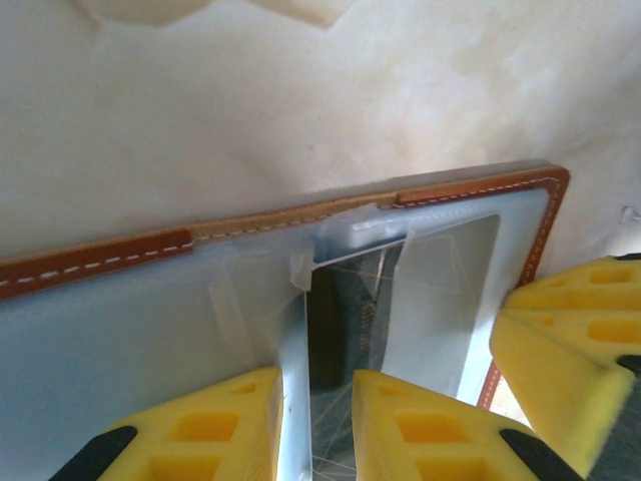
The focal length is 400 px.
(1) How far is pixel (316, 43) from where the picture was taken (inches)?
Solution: 2.6 inches
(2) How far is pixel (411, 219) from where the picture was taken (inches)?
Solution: 3.5 inches
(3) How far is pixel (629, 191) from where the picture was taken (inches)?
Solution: 5.2 inches
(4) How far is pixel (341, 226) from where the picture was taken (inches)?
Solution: 3.2 inches
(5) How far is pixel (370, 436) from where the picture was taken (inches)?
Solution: 2.7 inches
